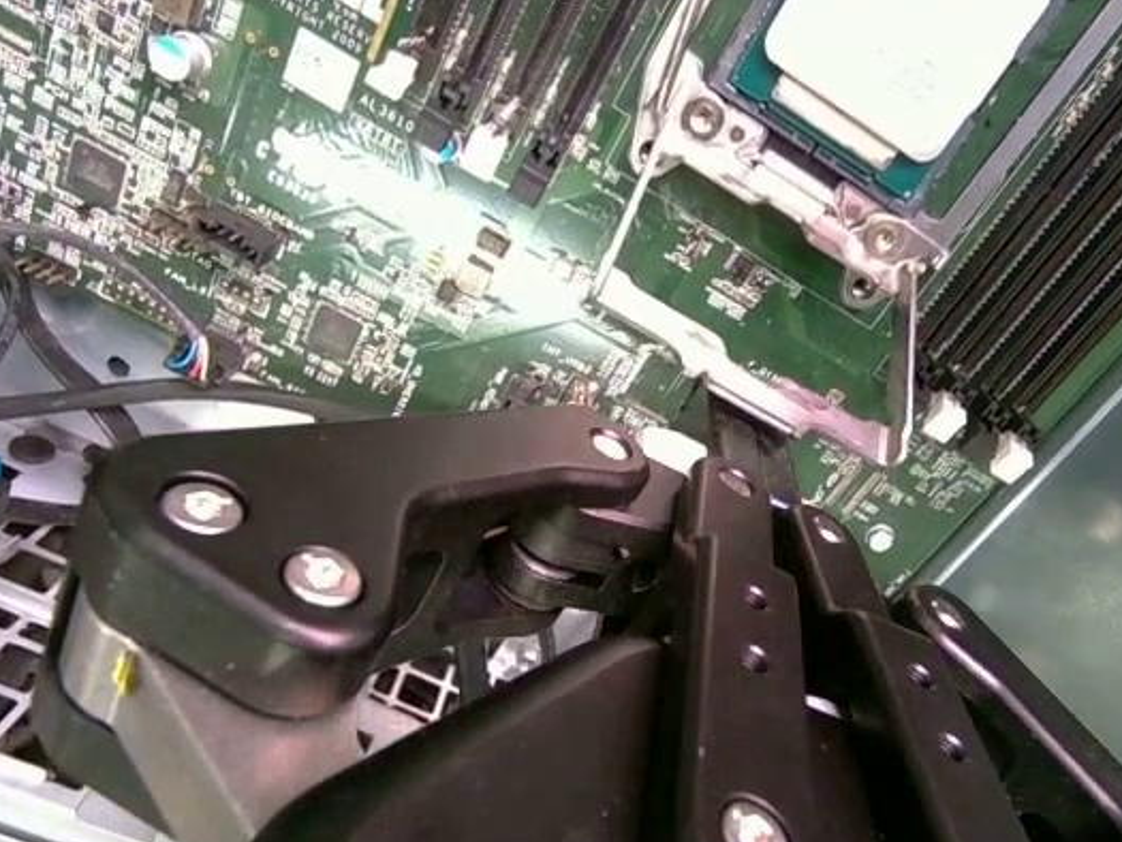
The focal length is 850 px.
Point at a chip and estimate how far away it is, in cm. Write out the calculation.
Location: (97, 172)
Edge pixels: (66, 167), (122, 181)
Apparent size = sqrt((122 - 66)^2 + (181 - 167)^2) = 58 px
True size ≈ 1.2 cm
Distance from the camera = focal length * true size / apparent size = 850 * 1.2 / 58 = 17.6 cm
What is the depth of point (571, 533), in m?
0.107
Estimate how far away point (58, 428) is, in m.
0.233
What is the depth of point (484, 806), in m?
0.063
